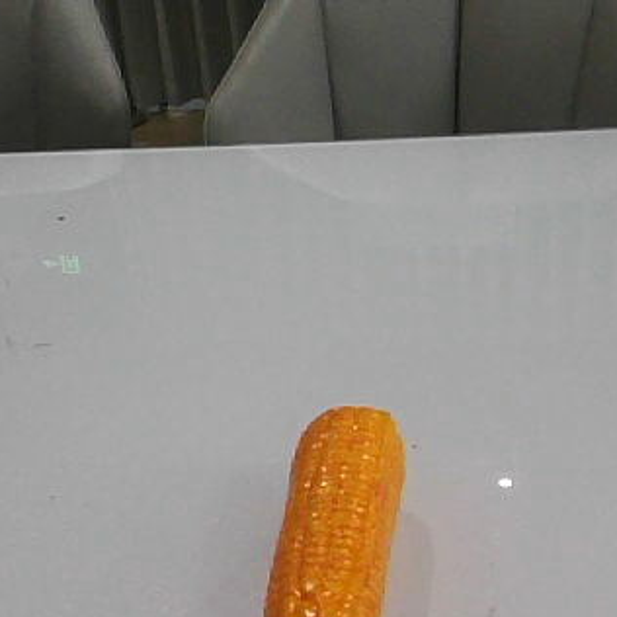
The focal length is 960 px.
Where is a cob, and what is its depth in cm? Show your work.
Position in the image: (338, 516)
Endpoints: (282, 527), (394, 547)
Span in pixels = √((394 − 282)² + (547 − 527)²) = 114 px
Actual span ≈ 4.0 cm
Distance from the camera = focal length × actual span / span in pixels = 960 × 4.0 / 114 = 33.7 cm
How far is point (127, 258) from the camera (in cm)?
65.5
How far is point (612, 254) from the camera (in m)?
0.608
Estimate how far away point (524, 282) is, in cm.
58.2
